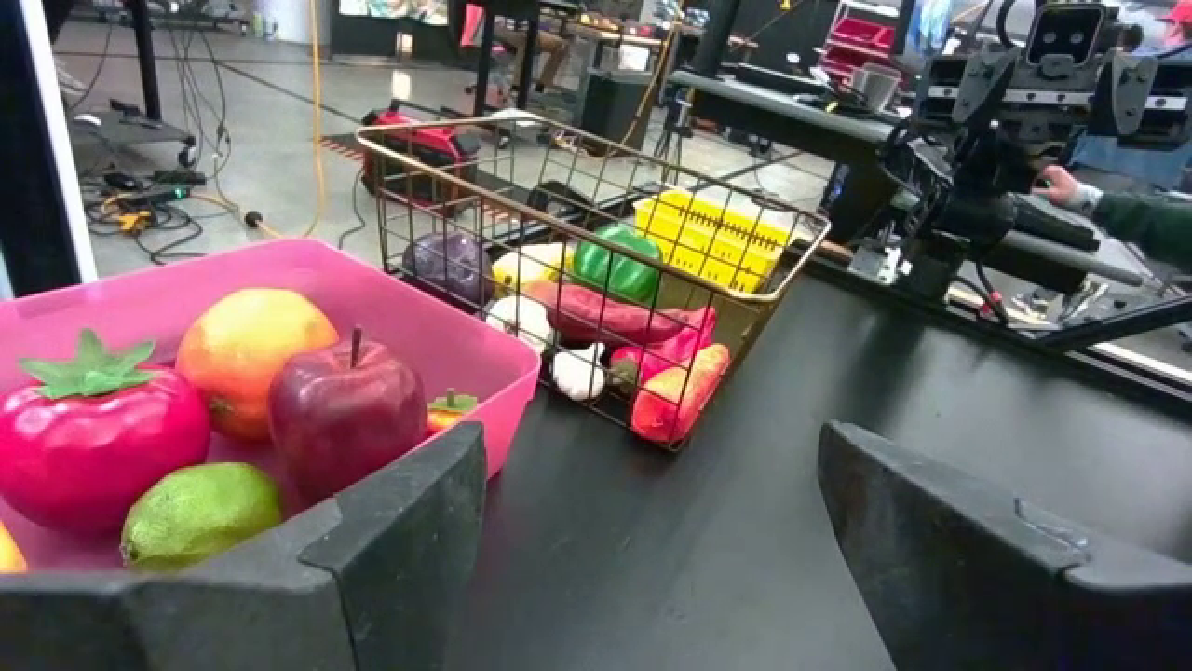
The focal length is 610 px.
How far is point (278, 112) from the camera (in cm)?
379.4
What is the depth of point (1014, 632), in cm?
6.2
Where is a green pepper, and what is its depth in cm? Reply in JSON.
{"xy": [630, 278], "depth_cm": 44.3}
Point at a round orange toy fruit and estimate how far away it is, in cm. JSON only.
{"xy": [263, 325], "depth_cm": 28.1}
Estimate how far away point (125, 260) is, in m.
2.049
